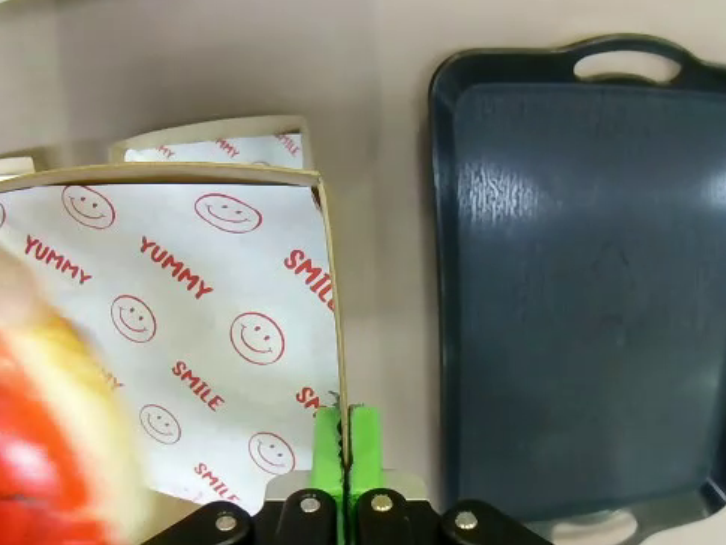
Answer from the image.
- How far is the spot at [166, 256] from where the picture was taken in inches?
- Approx. 5.7 inches
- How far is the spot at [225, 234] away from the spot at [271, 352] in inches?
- Approx. 1.4 inches
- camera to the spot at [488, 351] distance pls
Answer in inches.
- Approx. 15.0 inches
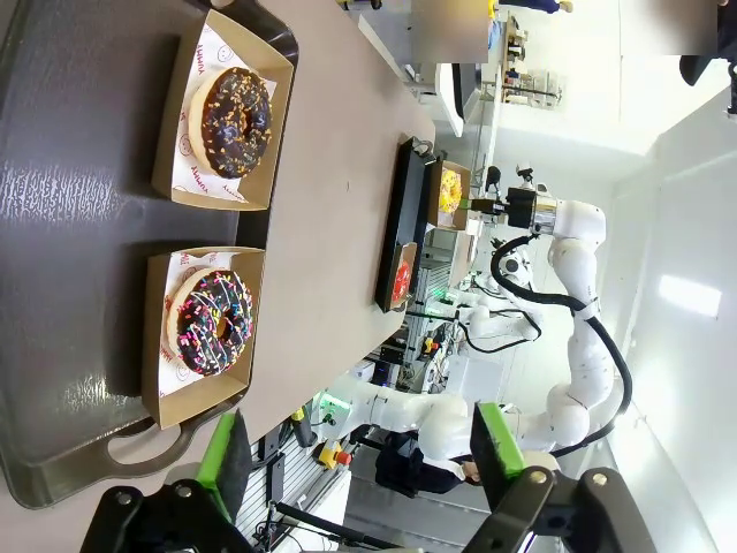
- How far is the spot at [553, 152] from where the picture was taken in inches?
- Approx. 154.8 inches
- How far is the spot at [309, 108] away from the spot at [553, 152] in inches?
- Approx. 164.0 inches
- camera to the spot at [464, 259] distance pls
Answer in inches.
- Approx. 115.9 inches
